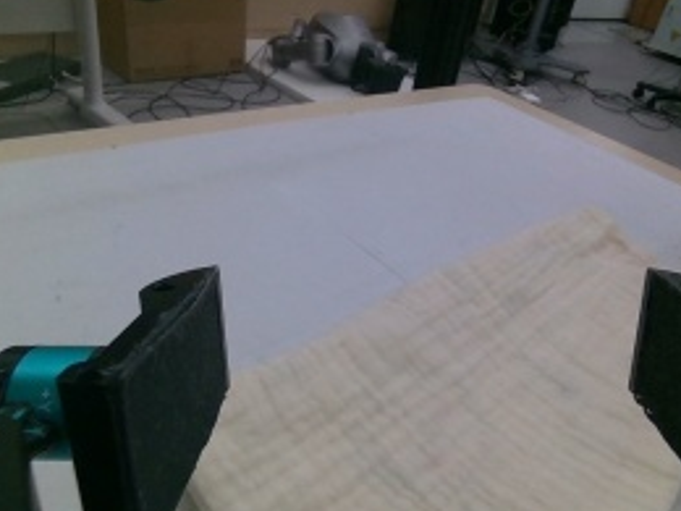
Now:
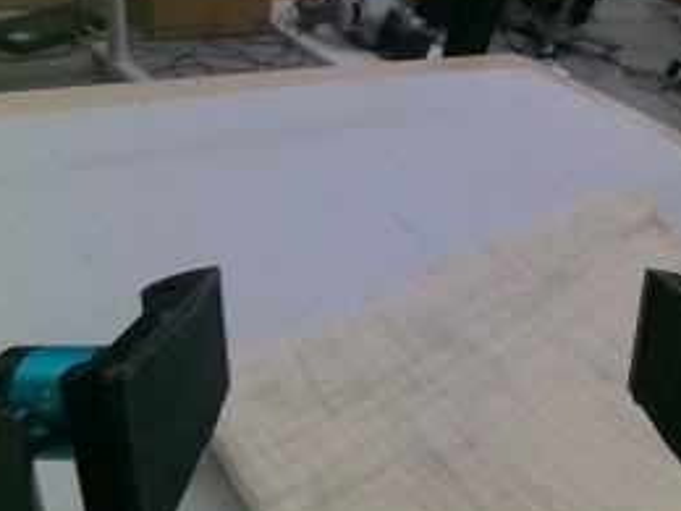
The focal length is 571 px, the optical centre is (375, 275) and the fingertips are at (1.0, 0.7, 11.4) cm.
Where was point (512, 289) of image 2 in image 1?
[472, 311]
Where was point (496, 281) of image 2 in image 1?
[456, 304]
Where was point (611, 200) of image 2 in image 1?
[569, 221]
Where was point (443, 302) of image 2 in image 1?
[405, 326]
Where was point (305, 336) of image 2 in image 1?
[270, 366]
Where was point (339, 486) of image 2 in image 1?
[304, 508]
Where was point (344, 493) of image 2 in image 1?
out of view
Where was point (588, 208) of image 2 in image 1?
[546, 229]
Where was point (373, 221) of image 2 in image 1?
[339, 252]
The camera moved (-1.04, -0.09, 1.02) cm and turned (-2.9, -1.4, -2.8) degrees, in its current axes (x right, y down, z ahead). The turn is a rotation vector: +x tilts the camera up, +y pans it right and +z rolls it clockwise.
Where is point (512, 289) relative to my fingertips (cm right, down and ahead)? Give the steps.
In image 1: (472, 311)
Lens distortion: small
With the camera's turn undone = (472, 311) rotated by (2.9, 1.4, 2.8) degrees = (485, 287)
Parallax in x = 485 − 512 = -27 px
Pixels from centre = 485 − 375 = 110 px
Depth = (focal length × move right − pixels from centre × move ahead) / parallax = (571 × (-1.04) − 110 × 1.02) / (-27) = (-593.84 − 112.2) / (-27) = -706.04 / (-27) = 26.1 cm
Right of the camera = (x − centre x) × depth / focal length = (512 − 375) × 26.1 / 571 = 6.3 cm
Down from the camera = (y − centre y) × depth / focal length = (289 − 275) × 26.1 / 571 = 0.6 cm
Offset = (right, down, depth) − fingertips = (6.3, 0.6, 26.1) − (1.0, 0.7, 11.4) = (5.3, -0.1, 14.7) cm
Between the fingers? no
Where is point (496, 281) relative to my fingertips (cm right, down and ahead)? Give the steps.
In image 1: (456, 304)
Lens distortion: small
With the camera's turn undone = (456, 304) rotated by (2.9, 1.4, 2.8) degrees = (469, 279)
Parallax in x = 469 − 496 = -27 px
Pixels from centre = 469 − 375 = 94 px
Depth = (focal length × move right − pixels from centre × move ahead) / parallax = (571 × (-1.04) − 94 × 1.02) / (-27) = (-593.84 − 95.88) / (-27) = -689.72 / (-27) = 25.5 cm
Right of the camera = (x − centre x) × depth / focal length = (496 − 375) × 25.5 / 571 = 5.4 cm
Down from the camera = (y − centre y) × depth / focal length = (281 − 275) × 25.5 / 571 = 0.3 cm
Offset = (right, down, depth) − fingertips = (5.4, 0.3, 25.5) − (1.0, 0.7, 11.4) = (4.4, -0.4, 14.1) cm
Between the fingers? no
